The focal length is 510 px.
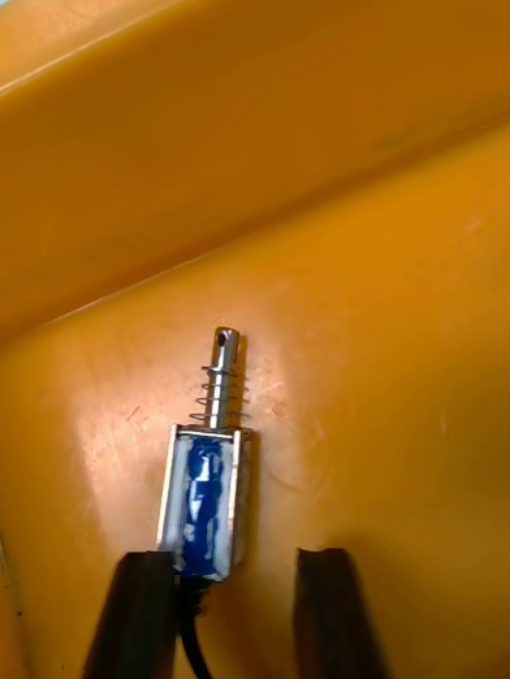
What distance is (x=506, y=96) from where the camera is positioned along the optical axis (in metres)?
0.113

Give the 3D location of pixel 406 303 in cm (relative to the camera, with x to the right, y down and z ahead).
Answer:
(3.5, -0.8, 11.9)

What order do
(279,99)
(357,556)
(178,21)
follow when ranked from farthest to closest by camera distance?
(357,556) > (279,99) > (178,21)

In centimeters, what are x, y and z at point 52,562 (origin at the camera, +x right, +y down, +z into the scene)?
(-4.9, 5.4, 12.4)

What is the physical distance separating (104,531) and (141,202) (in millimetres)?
78

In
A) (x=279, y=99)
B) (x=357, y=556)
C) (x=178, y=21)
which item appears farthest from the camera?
(x=357, y=556)

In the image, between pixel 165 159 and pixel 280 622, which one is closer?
pixel 165 159

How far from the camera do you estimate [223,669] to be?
0.372ft

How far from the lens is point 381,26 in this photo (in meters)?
0.081

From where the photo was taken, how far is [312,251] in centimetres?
12.5

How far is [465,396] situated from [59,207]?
9.3 centimetres

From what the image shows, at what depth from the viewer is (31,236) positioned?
0.324 ft

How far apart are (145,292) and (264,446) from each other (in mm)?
50

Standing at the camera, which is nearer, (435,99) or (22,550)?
(435,99)

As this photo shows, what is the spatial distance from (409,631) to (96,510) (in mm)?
75

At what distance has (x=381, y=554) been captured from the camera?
111mm

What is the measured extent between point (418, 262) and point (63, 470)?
3.96 inches

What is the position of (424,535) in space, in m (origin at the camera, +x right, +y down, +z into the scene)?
(0.036, 0.042, 0.110)

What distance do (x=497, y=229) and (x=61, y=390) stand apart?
0.373 feet

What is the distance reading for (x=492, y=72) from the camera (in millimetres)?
103

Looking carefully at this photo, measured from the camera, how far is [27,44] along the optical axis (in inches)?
2.68

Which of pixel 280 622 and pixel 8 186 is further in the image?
pixel 280 622

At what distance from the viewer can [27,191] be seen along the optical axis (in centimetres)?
8.7
